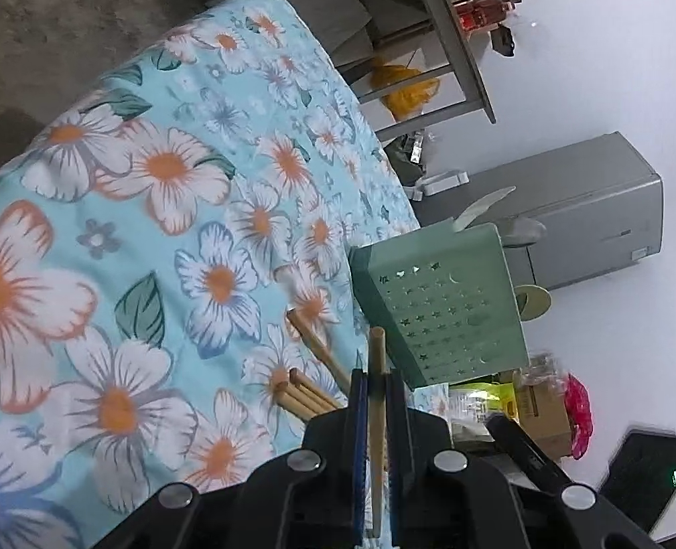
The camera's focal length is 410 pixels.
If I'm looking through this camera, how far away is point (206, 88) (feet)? ~0.8 ft
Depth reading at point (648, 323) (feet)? ~6.2 ft
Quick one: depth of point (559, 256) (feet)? ~7.0 ft
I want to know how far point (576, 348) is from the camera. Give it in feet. ~6.8 ft
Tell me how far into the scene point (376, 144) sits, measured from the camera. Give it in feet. ~1.8 ft
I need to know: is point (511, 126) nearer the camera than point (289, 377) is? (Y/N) N
